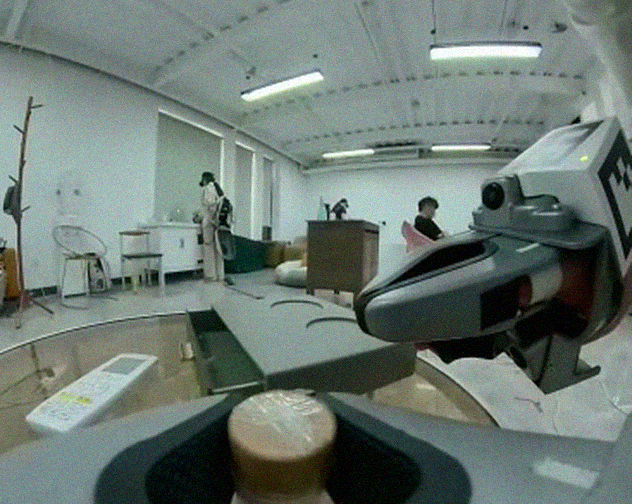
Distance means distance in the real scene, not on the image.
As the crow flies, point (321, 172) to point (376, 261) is 4.3 m.
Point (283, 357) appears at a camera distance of 0.2 m.
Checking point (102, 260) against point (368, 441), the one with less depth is point (368, 441).
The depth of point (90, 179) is 2.3 m.
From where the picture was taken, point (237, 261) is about 4.2 m away.
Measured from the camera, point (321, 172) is 6.3 m away.
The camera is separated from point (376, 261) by 2.6 m.
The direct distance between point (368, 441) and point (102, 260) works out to 3.3 m.
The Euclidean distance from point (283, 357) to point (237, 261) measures 4.2 m.
